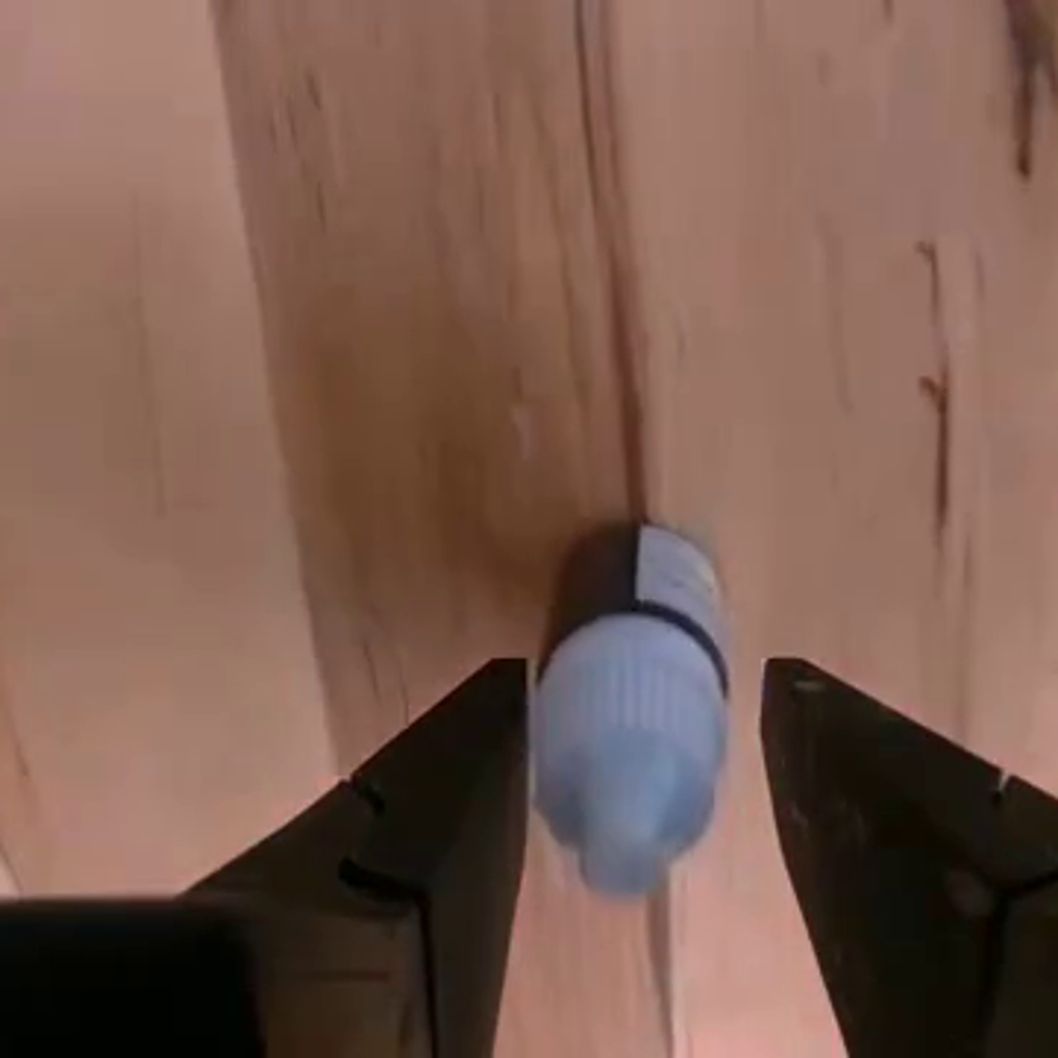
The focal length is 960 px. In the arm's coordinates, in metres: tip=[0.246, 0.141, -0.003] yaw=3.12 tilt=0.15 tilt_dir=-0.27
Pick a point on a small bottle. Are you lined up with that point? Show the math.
Small bottle: pixel (630, 686)
Going straight down, the gripper lands at: (656, 695)
Gap right in the picture ≈ -0.001 m
Gap up in the picture ≈ 0.009 m
Picture right, in the arm's axes = (cos(yaw), sin(yaw)) = (cos(3.12), sin(3.12)) = (-1.000, 0.022)
Picture up, in the arm's axes = (-sin(yaw), cos(yaw)) = (-0.022, -1.000)
Move = gap right × picture right + gap up × picture up = -0.001 × (-1.000, 0.022) + 0.009 × (-0.022, -1.000) = (0.001, -0.009) m
New position = tip + move = (0.246, 0.141) + (0.001, -0.009) = (0.247, 0.132) m
Distance to move = √(0.001² + (-0.009)²) = 0.009 m
Lined up (within 0.02 m)? 0.009 < 0.02, so yes
